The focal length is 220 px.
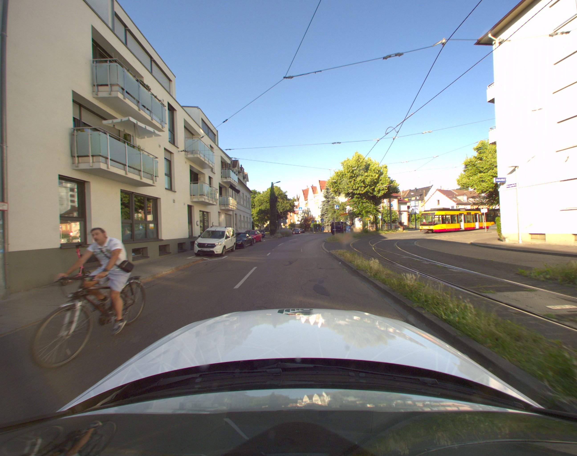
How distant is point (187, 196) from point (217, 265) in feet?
25.4

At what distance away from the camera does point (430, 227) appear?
29280 millimetres

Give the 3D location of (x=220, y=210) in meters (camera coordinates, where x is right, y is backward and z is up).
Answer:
(-7.49, -22.38, 1.69)

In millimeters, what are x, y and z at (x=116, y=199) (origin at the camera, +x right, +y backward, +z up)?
(-7560, -9280, 1170)

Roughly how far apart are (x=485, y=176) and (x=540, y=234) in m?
21.3

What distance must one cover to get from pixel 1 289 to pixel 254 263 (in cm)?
724

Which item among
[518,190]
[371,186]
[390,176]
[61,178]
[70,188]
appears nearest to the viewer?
[61,178]

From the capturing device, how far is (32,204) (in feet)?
20.5

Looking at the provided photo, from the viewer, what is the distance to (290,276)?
23.5 ft

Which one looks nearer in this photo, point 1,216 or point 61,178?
point 1,216

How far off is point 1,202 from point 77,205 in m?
2.69

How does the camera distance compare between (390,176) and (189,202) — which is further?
(390,176)

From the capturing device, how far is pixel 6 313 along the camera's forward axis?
4.83 m

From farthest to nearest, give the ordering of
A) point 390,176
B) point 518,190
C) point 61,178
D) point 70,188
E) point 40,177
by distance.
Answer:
point 390,176 > point 518,190 > point 70,188 > point 61,178 > point 40,177

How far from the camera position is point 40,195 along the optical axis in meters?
6.46

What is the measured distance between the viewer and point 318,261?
1007cm

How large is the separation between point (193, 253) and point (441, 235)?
927 inches

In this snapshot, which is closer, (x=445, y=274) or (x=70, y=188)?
(x=445, y=274)

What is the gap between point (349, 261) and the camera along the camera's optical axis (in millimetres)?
8625

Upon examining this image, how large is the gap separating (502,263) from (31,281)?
14343 mm

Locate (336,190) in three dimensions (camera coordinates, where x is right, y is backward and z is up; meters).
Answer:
(6.81, -33.09, 5.42)

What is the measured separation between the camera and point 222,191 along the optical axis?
83.1 ft

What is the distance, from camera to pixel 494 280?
537cm
